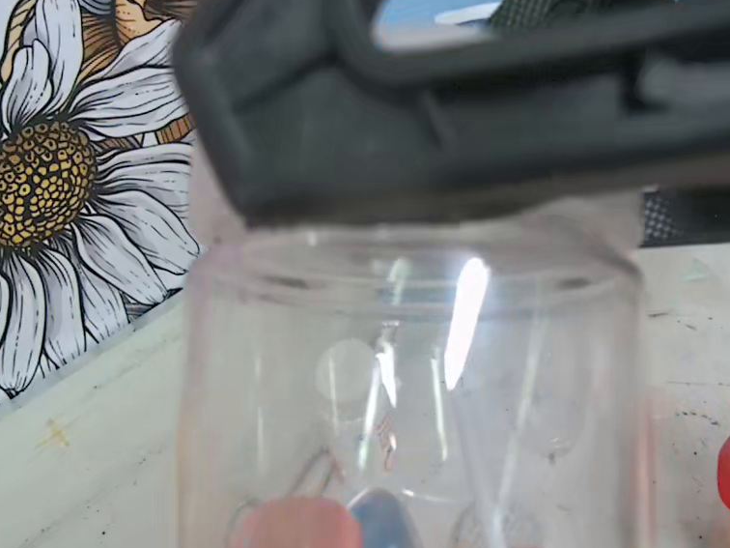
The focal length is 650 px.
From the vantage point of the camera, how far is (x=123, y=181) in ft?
1.87

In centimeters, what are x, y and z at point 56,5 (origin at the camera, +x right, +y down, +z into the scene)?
(-21.9, -17.8, 49.3)

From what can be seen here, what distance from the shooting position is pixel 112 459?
47.4 centimetres

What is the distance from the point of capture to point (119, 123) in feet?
1.81

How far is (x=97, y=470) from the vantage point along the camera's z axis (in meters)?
0.47

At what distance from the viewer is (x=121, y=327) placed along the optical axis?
0.61 metres

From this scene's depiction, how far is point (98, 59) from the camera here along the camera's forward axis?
524 millimetres

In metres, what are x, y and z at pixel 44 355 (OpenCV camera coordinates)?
(-0.272, 0.067, 0.575)

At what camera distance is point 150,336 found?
0.57 metres

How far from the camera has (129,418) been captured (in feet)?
1.65

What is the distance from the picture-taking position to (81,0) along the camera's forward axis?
0.50 m
